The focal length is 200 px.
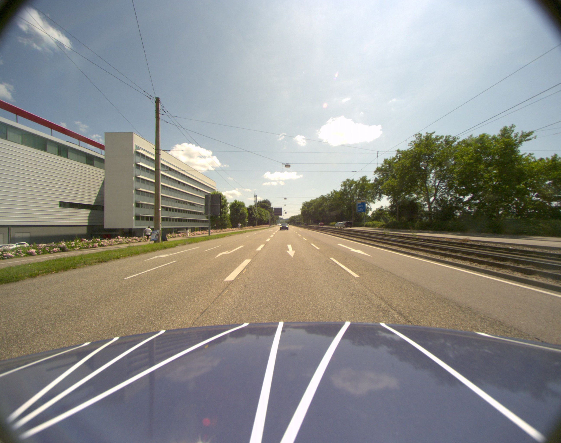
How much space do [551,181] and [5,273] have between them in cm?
4653

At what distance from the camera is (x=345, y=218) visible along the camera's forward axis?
7719cm

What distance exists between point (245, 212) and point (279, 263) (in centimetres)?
4296

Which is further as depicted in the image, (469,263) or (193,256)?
(193,256)

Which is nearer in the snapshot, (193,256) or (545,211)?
(193,256)

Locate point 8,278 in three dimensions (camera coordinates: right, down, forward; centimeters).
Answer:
(-851, 171, 614)

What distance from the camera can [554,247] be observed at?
11263mm

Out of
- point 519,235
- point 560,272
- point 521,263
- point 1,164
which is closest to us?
point 560,272

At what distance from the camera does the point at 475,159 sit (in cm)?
2370

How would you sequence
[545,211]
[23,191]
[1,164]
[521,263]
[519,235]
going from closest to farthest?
[521,263]
[519,235]
[545,211]
[1,164]
[23,191]

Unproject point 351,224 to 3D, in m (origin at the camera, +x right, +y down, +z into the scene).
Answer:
(18.36, 0.23, 51.82)

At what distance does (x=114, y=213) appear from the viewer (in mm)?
50507

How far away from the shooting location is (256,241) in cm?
1880

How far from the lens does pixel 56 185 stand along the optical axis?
47996 millimetres

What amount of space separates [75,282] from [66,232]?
6530 centimetres

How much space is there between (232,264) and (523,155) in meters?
36.5

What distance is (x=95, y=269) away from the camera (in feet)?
26.6

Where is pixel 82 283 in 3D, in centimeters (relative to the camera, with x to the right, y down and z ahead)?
(-620, 185, 612)

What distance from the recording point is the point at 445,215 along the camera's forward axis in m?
31.1

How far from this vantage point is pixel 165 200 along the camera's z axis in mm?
63368

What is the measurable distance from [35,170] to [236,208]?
44485mm

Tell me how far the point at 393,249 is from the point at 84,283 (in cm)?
1382

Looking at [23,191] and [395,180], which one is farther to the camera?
[23,191]
